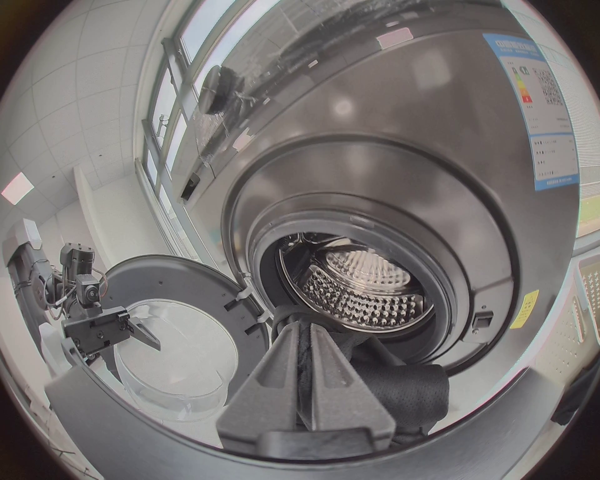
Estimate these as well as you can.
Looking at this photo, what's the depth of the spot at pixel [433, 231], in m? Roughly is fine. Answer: It's roughly 0.11 meters from the lens.
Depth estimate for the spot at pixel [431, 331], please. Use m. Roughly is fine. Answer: Approximately 0.18 meters.
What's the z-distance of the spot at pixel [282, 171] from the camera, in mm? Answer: It's about 154 millimeters away.
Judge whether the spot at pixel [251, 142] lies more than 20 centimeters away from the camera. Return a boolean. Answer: False
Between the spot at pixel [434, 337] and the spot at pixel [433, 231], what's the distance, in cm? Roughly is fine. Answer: Straight line: 14 centimeters.
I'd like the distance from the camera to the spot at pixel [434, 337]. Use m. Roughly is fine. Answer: Somewhere near 0.14 meters.
